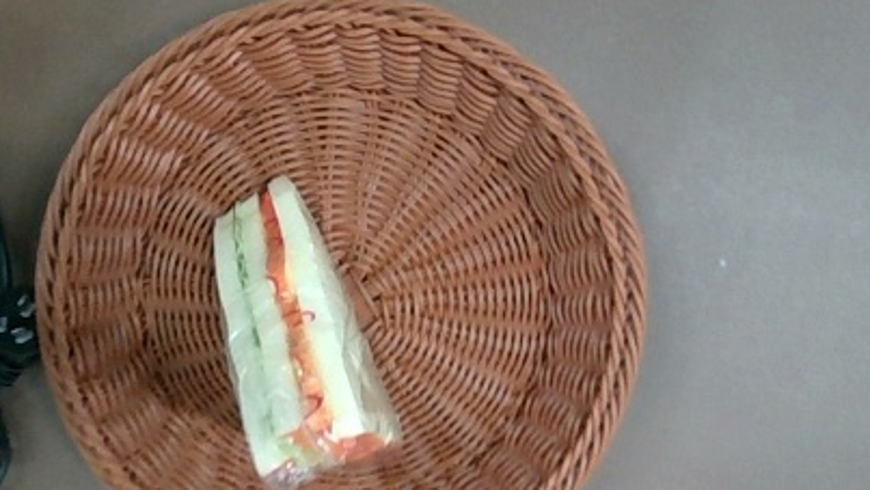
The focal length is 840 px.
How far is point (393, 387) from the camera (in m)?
0.445
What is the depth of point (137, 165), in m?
0.408
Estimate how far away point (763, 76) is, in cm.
42.2
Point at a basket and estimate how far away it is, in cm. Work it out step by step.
Pixel: (463, 193)
Edges: (39, 295), (644, 295)
Apparent span = 644 − 39 = 605 px
True span ≈ 28.8 cm
Depth = focal length × true span ÷ apparent span = 840 × 28.8 ÷ 605 = 40.0 cm
